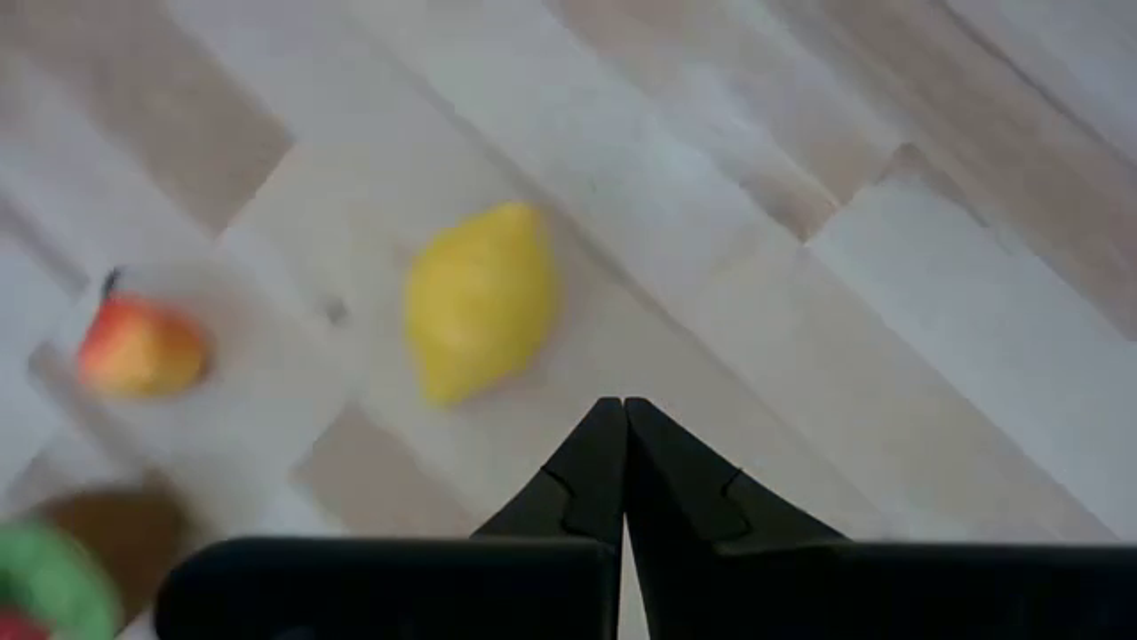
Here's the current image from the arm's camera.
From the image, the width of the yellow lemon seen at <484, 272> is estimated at 45 millimeters.
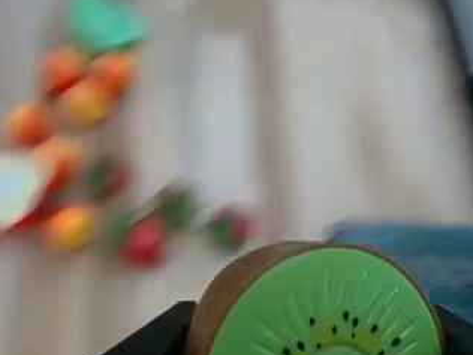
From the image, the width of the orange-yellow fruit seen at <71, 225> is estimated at 33 millimeters.
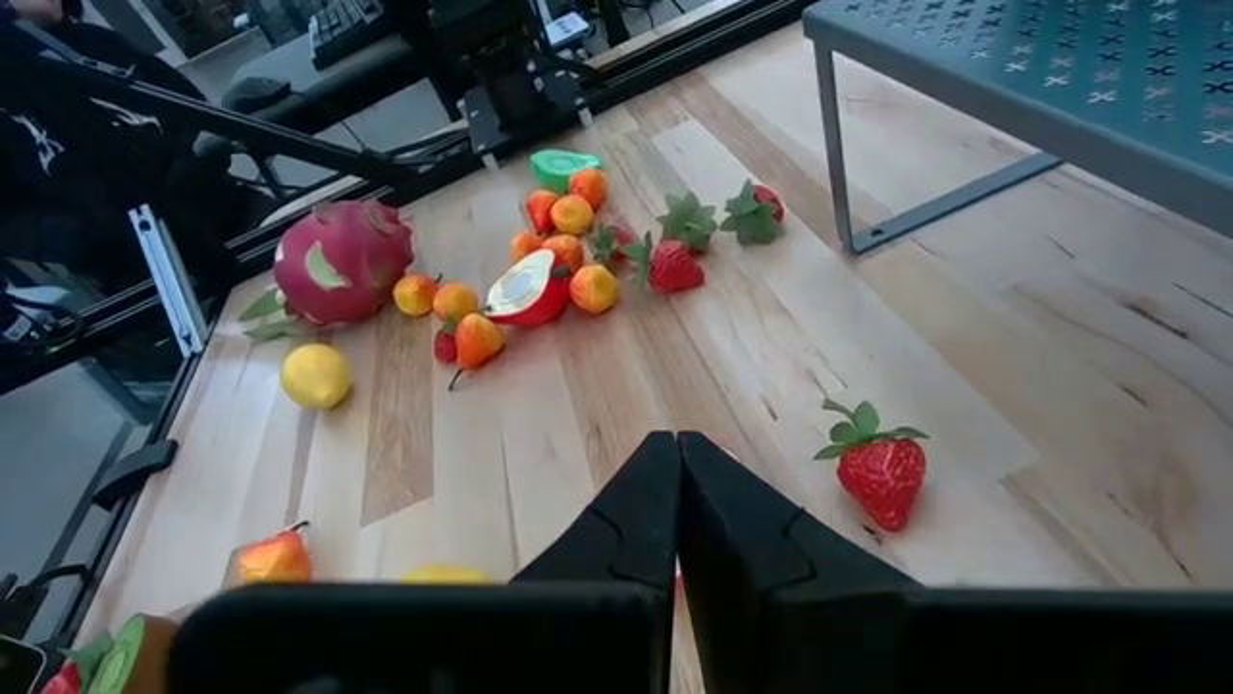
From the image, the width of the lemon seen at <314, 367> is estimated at 42 millimeters.
